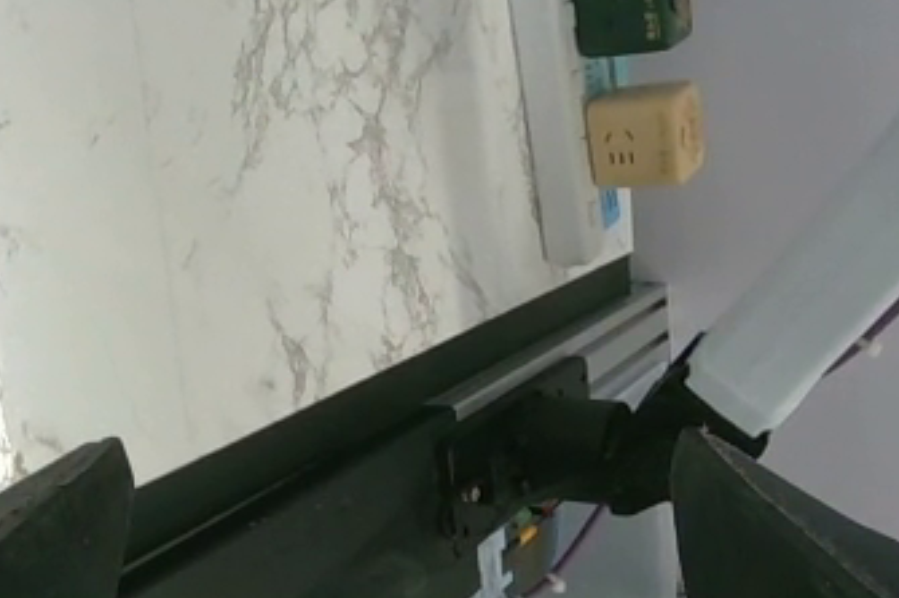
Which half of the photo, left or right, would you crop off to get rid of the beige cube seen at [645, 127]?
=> right
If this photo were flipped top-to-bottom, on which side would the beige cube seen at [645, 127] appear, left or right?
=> right
